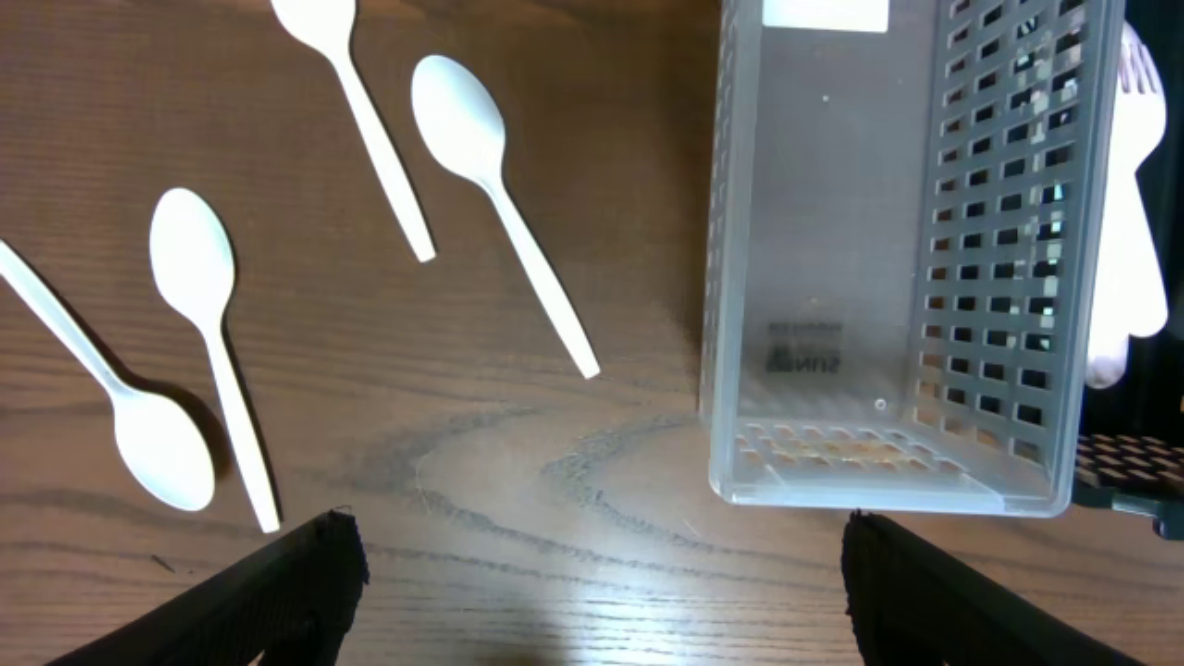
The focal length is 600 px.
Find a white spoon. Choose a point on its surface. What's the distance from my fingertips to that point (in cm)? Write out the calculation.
Where the fingertips would meet: at (591, 546), depth ≈ 9.5 cm
White spoon: at (457, 119), depth ≈ 28.0 cm
Ahead = object depth − fingertip depth = 28.0 − 9.5 = 18.5 cm
Right of the fingertips ≈ -6.4 cm
Down from the fingertips ≈ -13.4 cm
Total distance = √(ahead² + right² + down²) = √(18.5² + (-6.4)² + (-13.4)²) = 23.7 cm
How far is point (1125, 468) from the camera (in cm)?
23.8
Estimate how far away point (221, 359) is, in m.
0.286
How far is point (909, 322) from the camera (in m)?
0.294
